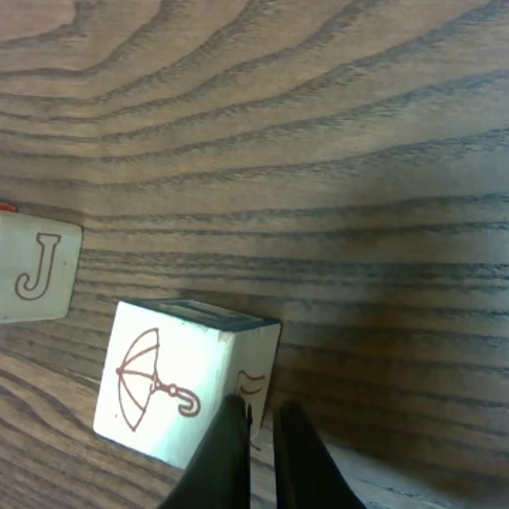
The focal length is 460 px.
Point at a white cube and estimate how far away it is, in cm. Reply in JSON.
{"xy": [191, 351], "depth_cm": 9.4}
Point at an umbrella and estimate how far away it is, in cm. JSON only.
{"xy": [139, 375], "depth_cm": 9.6}
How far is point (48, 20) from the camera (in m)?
0.158
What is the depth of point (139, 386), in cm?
9.6
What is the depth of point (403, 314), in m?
0.109
